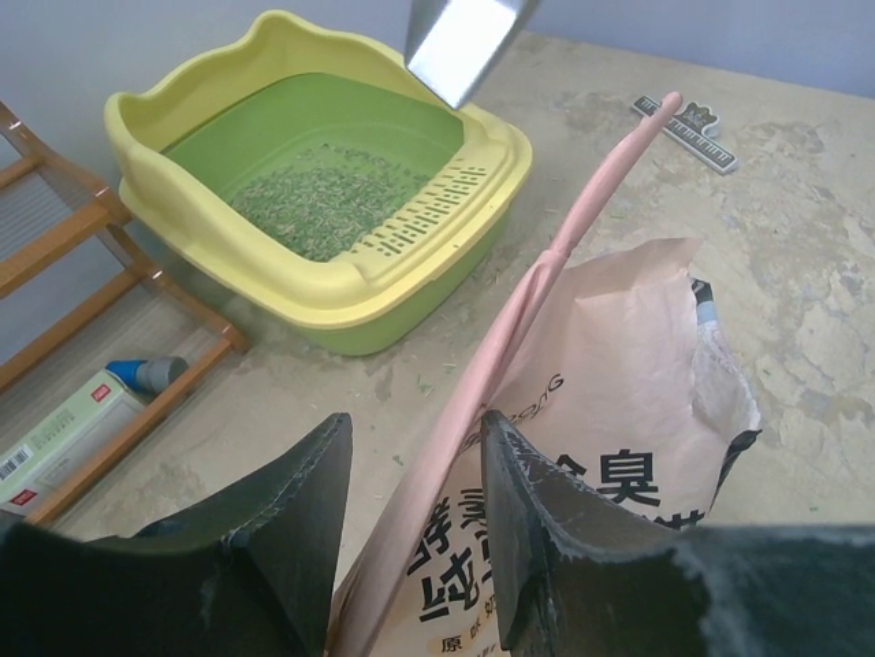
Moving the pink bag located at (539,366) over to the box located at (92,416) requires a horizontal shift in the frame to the left.
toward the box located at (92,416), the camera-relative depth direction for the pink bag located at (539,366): farther
